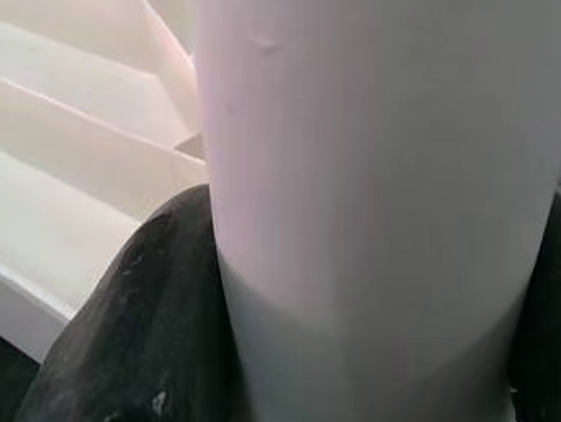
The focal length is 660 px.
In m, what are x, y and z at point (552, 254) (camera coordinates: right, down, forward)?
(0.028, 0.004, 0.069)

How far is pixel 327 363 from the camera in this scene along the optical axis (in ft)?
0.221

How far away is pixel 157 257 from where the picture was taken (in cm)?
6.9

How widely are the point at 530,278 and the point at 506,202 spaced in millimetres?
16

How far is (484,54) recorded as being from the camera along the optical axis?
0.168 ft

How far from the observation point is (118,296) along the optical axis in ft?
0.218

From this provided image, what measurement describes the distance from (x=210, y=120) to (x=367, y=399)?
0.033 m

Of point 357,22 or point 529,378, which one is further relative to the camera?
point 529,378

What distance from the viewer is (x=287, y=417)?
0.075m

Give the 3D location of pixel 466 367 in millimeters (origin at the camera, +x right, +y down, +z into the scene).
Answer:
(19, 16, 69)

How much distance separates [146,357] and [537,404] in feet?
0.132

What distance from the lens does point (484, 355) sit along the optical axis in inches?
2.72

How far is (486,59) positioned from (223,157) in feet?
0.082

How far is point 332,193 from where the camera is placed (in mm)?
56

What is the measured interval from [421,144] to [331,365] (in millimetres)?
26

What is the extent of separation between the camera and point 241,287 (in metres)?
0.068

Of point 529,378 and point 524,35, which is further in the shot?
point 529,378

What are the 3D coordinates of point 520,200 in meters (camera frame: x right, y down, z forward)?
(0.022, -0.001, 0.059)

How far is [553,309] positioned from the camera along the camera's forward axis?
0.068 m
